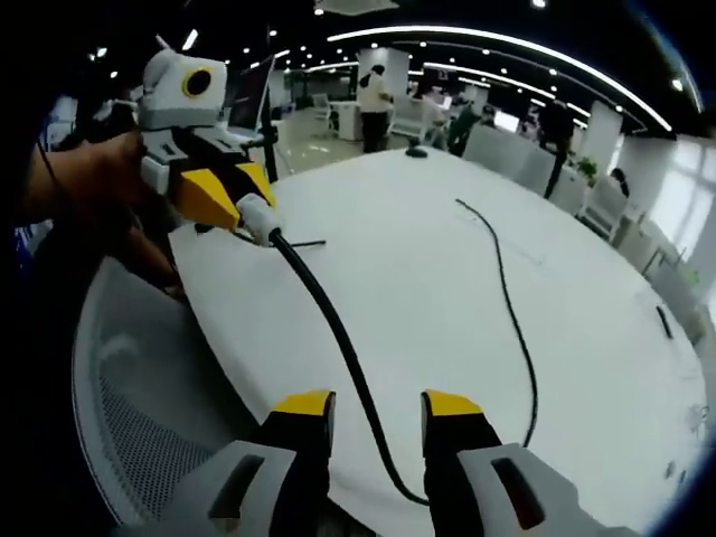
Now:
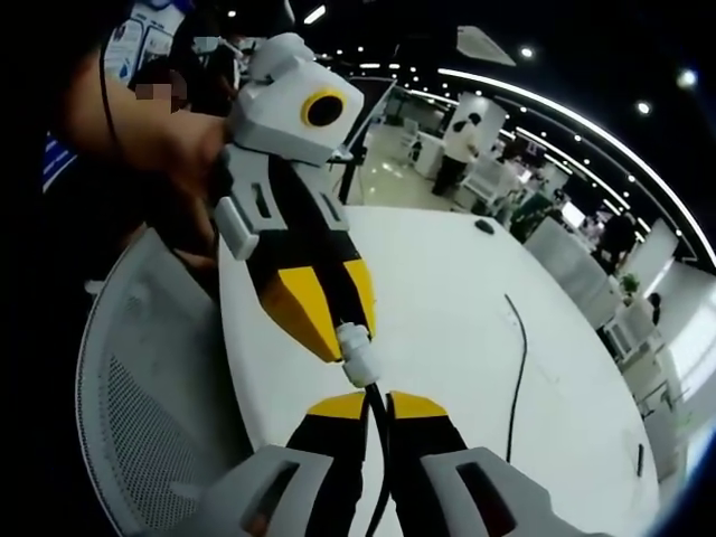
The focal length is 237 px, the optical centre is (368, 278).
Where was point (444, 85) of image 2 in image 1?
[339, 51]
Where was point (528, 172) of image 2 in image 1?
[448, 98]
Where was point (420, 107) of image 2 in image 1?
[325, 81]
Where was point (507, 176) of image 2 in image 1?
[428, 108]
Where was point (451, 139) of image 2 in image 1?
[362, 95]
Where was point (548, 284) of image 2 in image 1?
[499, 182]
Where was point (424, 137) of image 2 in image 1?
[337, 104]
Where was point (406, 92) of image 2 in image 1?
[305, 72]
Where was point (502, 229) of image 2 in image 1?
[436, 150]
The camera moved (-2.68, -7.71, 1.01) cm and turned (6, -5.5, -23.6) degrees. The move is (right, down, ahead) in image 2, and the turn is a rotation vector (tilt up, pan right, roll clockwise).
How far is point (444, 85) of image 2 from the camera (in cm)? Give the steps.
Same point in image 1: (339, 51)
Lens distortion: too large to triangulate
Depth ≈ 419.0 cm
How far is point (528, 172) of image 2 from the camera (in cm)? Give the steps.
Same point in image 1: (448, 98)
Lens distortion: too large to triangulate
Depth ≈ 266.2 cm
